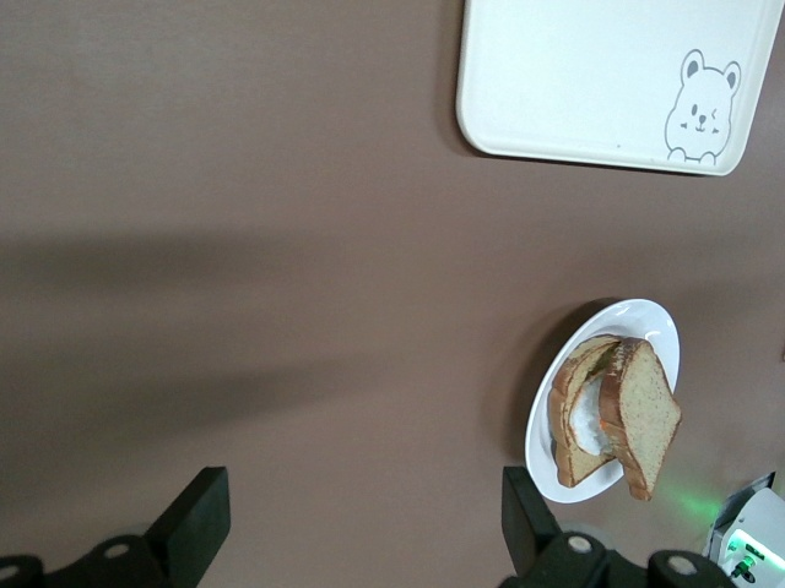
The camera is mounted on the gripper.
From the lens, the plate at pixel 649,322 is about 0.482 m away.
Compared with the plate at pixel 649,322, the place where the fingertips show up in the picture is lower.
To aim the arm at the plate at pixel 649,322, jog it 0.268 m right and 0.011 m up.
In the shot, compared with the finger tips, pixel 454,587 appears lower.
